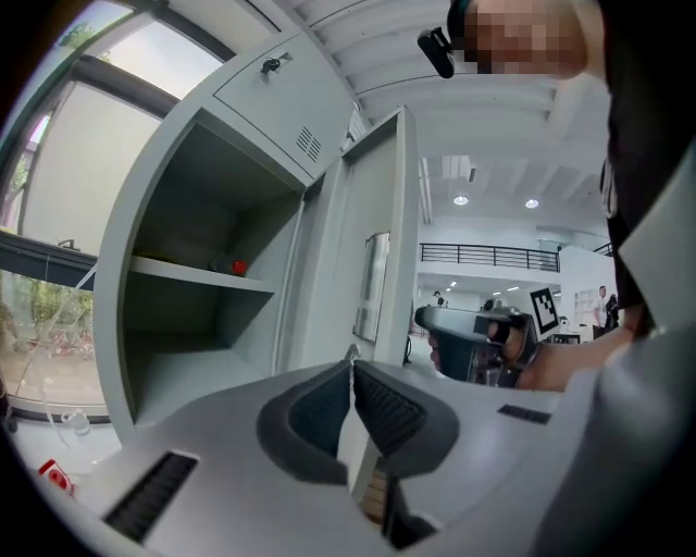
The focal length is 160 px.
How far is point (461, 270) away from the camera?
5.354 meters

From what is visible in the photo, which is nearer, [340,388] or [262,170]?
[340,388]

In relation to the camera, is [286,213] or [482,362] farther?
[286,213]

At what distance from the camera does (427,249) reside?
257.12 inches

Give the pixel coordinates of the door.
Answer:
(376,262)

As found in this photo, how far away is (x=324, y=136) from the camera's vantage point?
13.16 inches

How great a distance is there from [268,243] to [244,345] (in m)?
0.267

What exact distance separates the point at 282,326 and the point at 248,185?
12.85 inches

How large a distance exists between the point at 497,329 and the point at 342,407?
0.175 metres

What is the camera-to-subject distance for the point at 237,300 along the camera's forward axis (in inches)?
15.57

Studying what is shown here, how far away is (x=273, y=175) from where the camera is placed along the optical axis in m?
0.279

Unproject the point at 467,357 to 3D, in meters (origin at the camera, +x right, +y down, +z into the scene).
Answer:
(0.155, 0.103, 0.177)

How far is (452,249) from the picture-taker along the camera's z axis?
5834 millimetres

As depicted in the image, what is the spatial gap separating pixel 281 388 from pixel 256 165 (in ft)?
1.158

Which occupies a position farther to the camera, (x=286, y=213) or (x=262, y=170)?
(x=286, y=213)

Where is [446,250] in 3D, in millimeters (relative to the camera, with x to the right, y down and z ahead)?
(3924, -1138, 6029)

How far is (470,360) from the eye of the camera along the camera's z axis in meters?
0.175

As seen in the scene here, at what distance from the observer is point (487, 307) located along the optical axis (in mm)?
200
